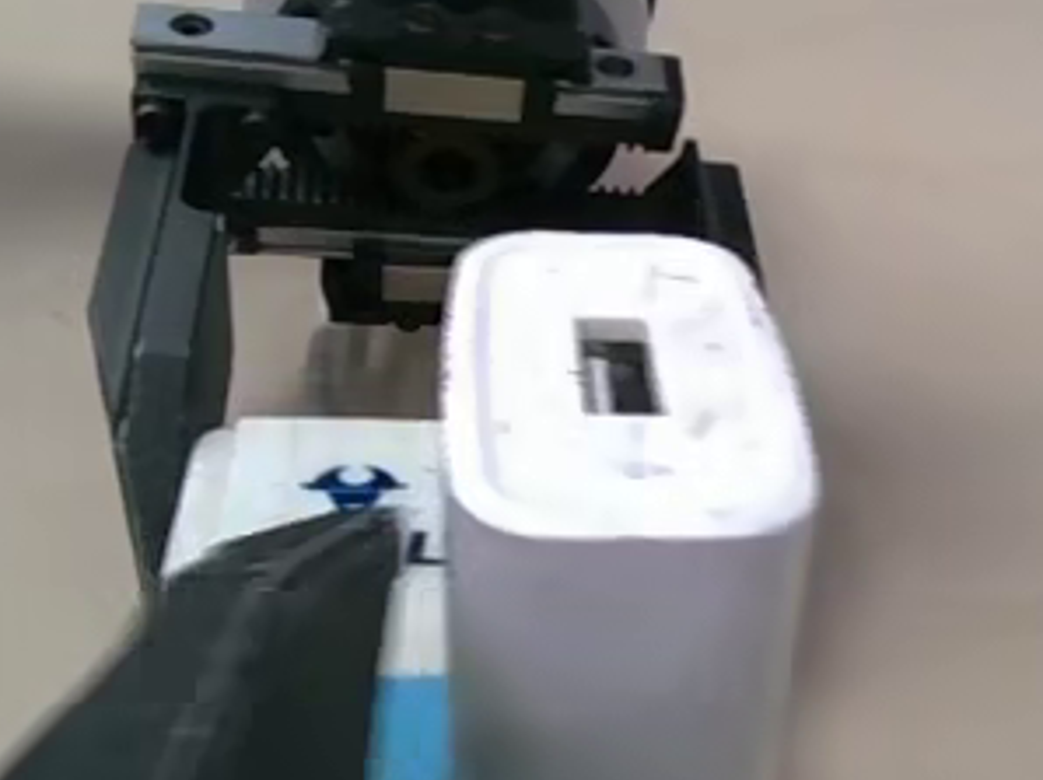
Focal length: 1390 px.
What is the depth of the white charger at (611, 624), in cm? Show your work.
Physical size ≈ 2.5 cm
Endpoints: (449, 624), (796, 624)
Size in the image = 796 - 449 = 347 px
Depth = focal length · physical size / size in the image = 1390 · 2.5 / 347 = 10.0 cm
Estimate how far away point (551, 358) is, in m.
0.107
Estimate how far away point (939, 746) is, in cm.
17.7
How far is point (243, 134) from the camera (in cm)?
19.3
